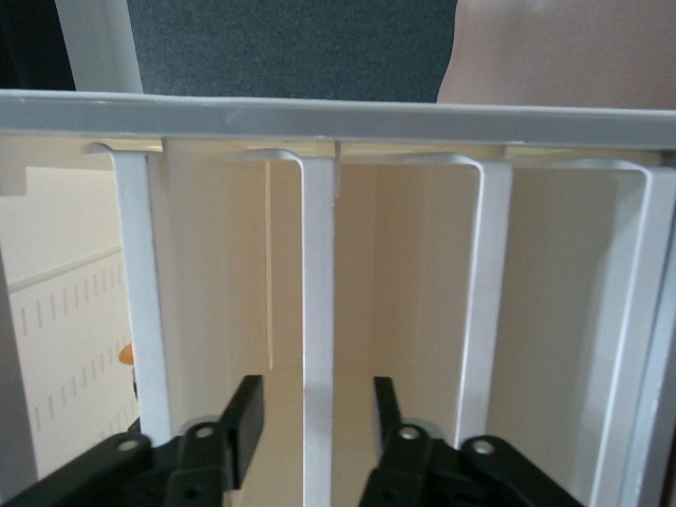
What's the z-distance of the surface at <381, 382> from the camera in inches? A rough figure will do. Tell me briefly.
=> Around 6 inches.
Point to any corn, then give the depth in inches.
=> I don't see any corn in this image.
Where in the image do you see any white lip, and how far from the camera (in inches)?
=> <319, 316>, 6 inches
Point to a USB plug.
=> This image doesn't seem to have a USB plug in it.
